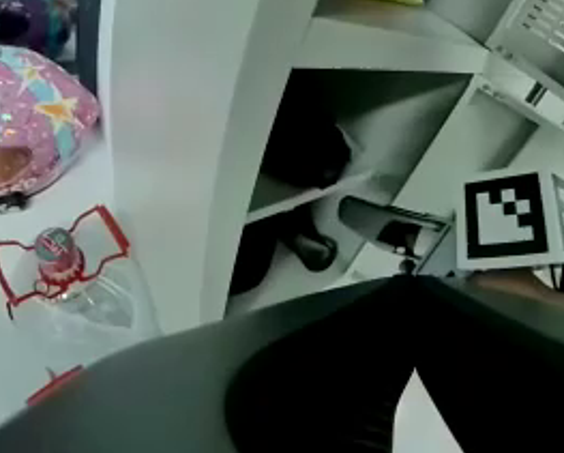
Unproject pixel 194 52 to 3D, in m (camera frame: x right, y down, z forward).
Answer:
(-0.056, -0.094, 0.176)

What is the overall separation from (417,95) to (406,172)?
0.354 ft

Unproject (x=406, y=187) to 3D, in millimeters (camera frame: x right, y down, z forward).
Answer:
(163, -47, 415)

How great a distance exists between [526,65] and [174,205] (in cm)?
33.8

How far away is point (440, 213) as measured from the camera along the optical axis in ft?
1.344

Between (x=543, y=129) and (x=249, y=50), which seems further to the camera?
(x=543, y=129)

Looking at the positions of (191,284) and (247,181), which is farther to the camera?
(191,284)

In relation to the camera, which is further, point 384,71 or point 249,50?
point 384,71

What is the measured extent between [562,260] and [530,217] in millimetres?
33

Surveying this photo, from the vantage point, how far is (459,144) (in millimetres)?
336

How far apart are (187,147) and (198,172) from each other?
2.0cm

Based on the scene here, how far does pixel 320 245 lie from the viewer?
0.574 metres

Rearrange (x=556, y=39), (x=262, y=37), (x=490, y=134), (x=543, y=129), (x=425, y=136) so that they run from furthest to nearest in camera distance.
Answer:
(x=425, y=136) → (x=490, y=134) → (x=543, y=129) → (x=556, y=39) → (x=262, y=37)

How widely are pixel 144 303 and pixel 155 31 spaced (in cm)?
43.5

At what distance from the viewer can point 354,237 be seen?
53.7 cm

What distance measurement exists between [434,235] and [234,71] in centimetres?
17.5

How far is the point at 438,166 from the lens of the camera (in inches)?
14.57

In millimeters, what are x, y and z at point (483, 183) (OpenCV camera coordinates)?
(130, -23, 186)

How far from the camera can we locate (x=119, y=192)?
0.543 m

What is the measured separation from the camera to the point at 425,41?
0.185 metres

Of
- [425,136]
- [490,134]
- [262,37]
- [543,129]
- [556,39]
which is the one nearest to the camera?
[262,37]

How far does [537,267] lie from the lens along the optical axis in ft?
0.526

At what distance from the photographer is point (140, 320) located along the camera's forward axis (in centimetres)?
54.7
